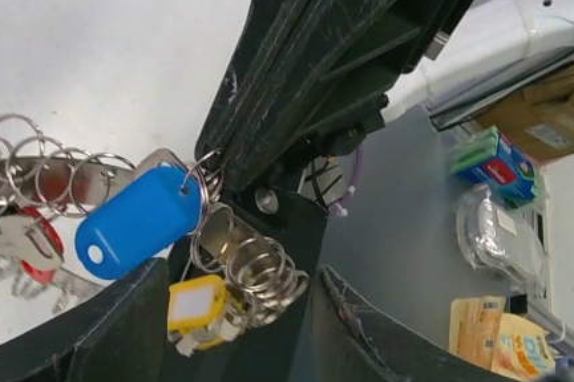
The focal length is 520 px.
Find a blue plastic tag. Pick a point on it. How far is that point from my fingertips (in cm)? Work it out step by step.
Where the fingertips would meet: at (237, 272), depth ≈ 14.9 cm
Blue plastic tag: at (153, 212), depth ≈ 14.2 cm
Ahead = object depth - fingertip depth = 14.2 - 14.9 = -0.7 cm
Right of the fingertips ≈ -2.3 cm
Down from the fingertips ≈ -1.7 cm
Straight-line distance = √(ahead² + right² + down²) = √((-0.7)² + (-2.3)² + (-1.7)²) = 2.9 cm
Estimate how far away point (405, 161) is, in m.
0.75
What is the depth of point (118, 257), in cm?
14.3
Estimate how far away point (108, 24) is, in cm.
51.7
